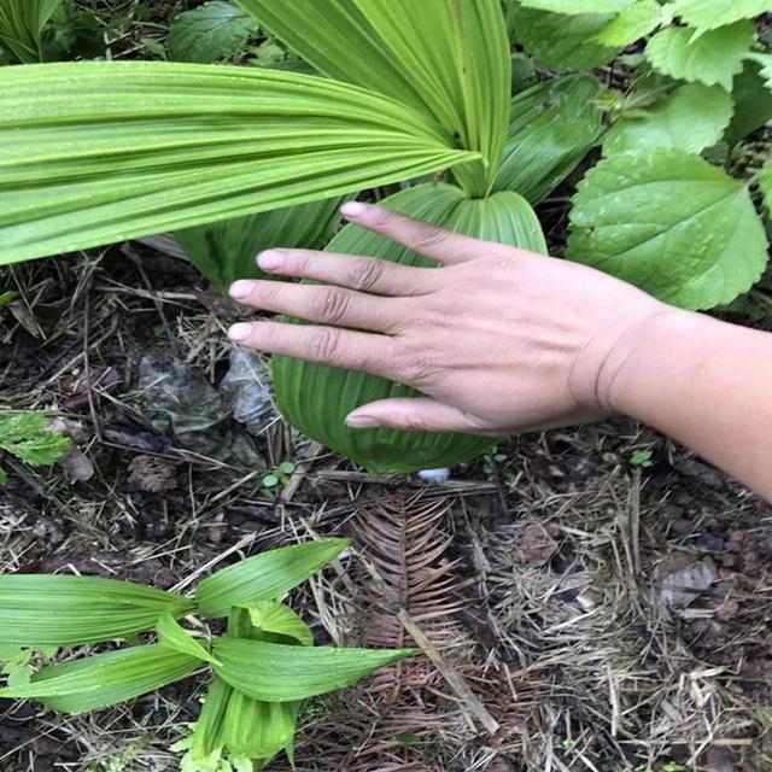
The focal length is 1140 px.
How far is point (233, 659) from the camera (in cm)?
50.5
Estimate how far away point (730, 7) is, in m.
0.431
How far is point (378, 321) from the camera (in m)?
0.462
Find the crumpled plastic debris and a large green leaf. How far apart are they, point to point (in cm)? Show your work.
Crumpled plastic debris: at (192, 413), depth: about 58.0 cm
Large green leaf: at (350, 389), depth: about 49.3 cm
Gap across the image: about 8.4 cm
Depth gap = 58.0 - 49.3 = 8.7 cm
Distance = sqrt(gap across the image^2 + depth gap^2) = sqrt(8.4^2 + 8.7^2) = 12.1 cm
